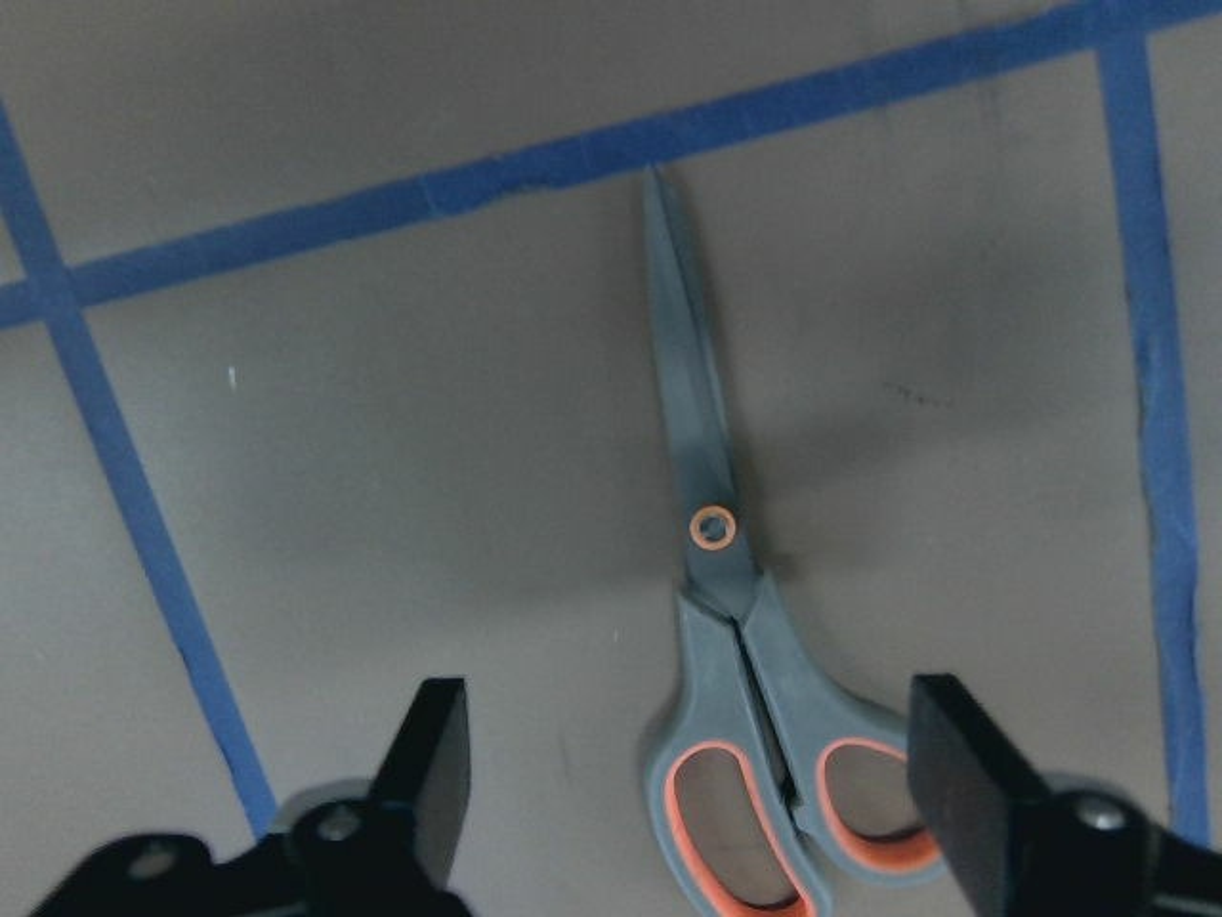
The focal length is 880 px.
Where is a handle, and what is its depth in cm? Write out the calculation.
Position in the image: (715, 717)
Endpoints: (647, 795), (766, 752)
Span in pixels = sqrt((766 - 647)**2 + (795 - 752)**2) = 127 px
Physical span ~ 3.2 cm
Distance = focal length * physical span / span in pixels = 880 * 3.2 / 127 = 22.2 cm
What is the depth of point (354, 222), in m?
0.204
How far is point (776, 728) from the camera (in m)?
0.221
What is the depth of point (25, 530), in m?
0.228
